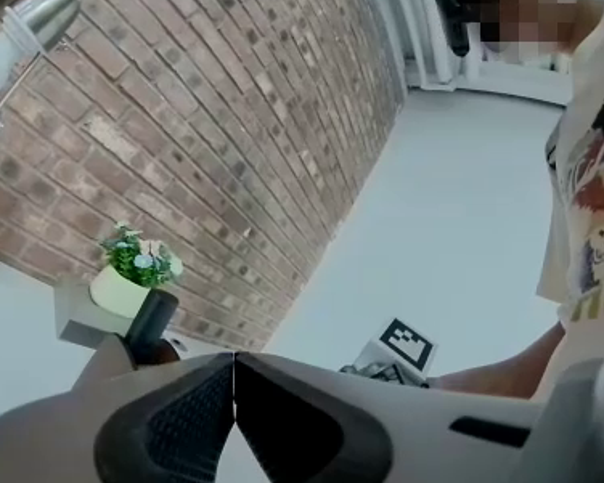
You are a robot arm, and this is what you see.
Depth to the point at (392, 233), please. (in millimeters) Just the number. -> 1213
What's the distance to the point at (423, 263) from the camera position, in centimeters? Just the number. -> 110.5
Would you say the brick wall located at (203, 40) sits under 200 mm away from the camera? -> No
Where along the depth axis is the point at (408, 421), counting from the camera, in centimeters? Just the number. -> 6.0
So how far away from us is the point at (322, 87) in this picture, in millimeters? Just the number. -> 853
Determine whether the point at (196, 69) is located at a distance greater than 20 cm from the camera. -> Yes
